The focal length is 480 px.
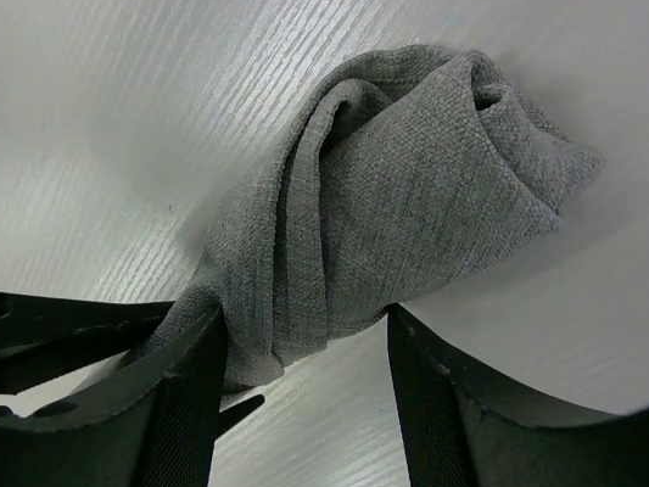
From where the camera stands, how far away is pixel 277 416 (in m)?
0.20

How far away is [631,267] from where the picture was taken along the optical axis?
0.13m

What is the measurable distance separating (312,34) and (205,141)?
0.05 metres

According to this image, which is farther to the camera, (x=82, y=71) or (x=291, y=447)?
(x=291, y=447)

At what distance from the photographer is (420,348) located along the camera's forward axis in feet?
0.33

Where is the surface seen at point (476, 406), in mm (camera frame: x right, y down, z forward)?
(22, 23, 69)

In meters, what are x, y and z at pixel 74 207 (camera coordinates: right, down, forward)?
(-0.107, -0.015, 0.201)

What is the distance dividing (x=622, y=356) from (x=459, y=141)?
3.23 inches

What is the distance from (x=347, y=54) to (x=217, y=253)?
69mm

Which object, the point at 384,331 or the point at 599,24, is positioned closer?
the point at 599,24

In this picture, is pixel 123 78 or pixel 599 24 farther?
pixel 123 78

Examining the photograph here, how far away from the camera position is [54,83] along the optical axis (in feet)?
0.59

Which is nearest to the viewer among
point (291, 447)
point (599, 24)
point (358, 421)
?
point (599, 24)

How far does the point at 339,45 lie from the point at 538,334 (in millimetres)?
103

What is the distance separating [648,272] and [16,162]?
0.24m

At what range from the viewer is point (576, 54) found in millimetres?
114

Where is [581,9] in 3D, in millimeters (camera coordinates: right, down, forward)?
(60, -54, 110)

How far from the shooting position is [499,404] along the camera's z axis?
69 millimetres

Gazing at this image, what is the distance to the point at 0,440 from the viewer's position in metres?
0.04

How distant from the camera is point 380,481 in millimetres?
195

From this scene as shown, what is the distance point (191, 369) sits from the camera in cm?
9.7

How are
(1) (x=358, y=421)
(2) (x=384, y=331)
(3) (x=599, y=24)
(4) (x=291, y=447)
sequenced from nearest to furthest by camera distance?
(3) (x=599, y=24)
(2) (x=384, y=331)
(1) (x=358, y=421)
(4) (x=291, y=447)

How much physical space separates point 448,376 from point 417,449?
3.0 cm
